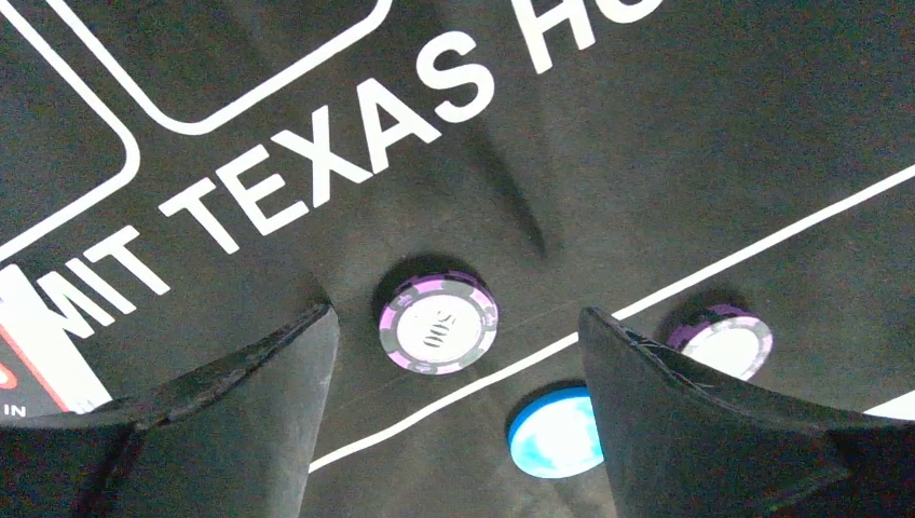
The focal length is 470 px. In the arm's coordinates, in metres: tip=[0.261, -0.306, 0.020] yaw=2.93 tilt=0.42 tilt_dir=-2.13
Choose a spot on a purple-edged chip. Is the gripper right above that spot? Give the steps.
Purple-edged chip: pixel (439, 315)
Where the gripper would land: (451, 306)
Gap right in the image ≈ -0.003 m
Gap up in the image ≈ -0.004 m
Image right, in the arm's axes = (cos(yaw), sin(yaw)) = (cos(2.93), sin(2.93)) = (-0.978, 0.210)
Image up, in the arm's axes = (-sin(yaw), cos(yaw)) = (-0.210, -0.978)
Move = gap right × image right + gap up × image up = -0.003 × (-0.978, 0.210) + (-0.004) × (-0.210, -0.978) = (0.004, 0.003) m
Goal = tip + move = (0.261, -0.306) + (0.004, 0.003) = (0.265, -0.303) m
Length of the move = √(0.004² + 0.003²) = 0.005 m
Lined up (within 0.02 m)? 0.005 < 0.02, so yes
